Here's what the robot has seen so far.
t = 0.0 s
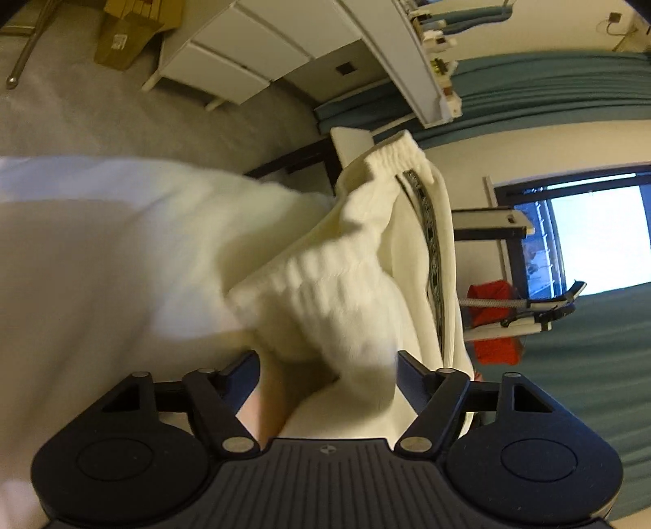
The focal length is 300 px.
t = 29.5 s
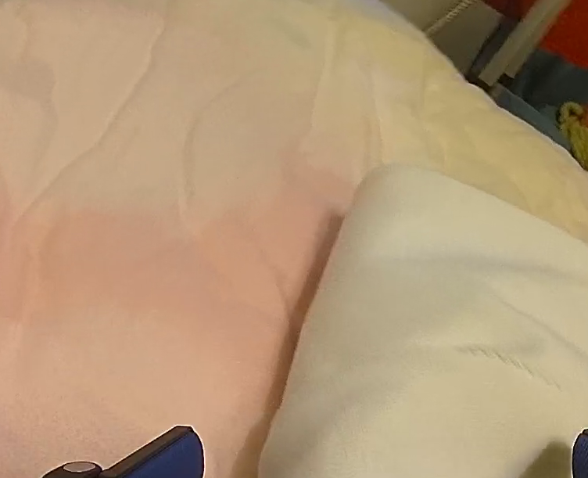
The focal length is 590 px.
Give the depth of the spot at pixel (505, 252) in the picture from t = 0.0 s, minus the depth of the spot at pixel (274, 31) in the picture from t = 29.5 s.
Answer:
104 centimetres
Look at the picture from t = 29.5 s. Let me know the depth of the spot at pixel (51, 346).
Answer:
21 centimetres
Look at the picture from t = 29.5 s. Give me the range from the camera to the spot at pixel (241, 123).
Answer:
37 centimetres
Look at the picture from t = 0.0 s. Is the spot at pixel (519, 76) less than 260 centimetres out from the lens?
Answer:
yes
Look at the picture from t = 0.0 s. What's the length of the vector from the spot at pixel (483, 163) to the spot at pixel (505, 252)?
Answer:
53 centimetres
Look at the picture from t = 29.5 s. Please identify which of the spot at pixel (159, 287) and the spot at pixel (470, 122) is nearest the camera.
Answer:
the spot at pixel (159, 287)
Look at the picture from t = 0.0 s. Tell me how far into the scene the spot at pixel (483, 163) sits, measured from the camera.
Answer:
151 centimetres
